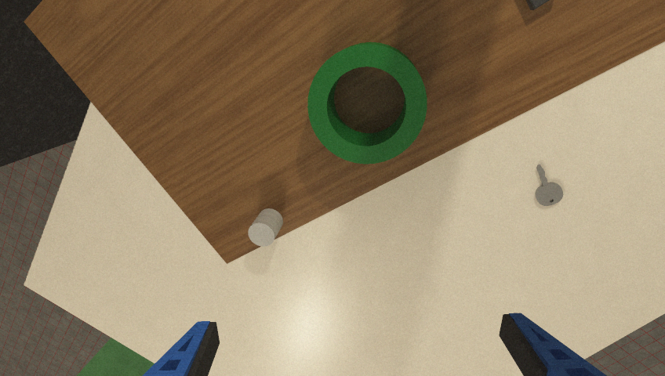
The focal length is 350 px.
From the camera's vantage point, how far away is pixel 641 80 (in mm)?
338

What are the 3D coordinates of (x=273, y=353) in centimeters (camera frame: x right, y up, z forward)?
(-9.6, -26.8, 57.3)

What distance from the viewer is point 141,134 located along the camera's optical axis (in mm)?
444

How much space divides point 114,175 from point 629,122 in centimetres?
60.5

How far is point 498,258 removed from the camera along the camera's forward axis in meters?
0.440

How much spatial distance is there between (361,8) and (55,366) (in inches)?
101.54

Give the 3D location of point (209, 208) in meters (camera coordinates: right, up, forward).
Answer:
(-0.164, -0.028, 0.474)

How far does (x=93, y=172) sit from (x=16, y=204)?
1.487 meters

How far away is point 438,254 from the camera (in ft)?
1.477

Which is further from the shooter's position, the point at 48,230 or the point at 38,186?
the point at 38,186

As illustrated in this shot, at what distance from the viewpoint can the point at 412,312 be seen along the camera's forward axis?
0.496m

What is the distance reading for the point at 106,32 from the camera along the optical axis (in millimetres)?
397

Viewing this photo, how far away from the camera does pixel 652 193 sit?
37.9 cm

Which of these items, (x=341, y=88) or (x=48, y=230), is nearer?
(x=341, y=88)

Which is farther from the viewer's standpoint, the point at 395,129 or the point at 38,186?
the point at 38,186

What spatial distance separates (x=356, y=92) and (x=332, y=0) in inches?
3.61

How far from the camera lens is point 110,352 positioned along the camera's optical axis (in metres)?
1.241
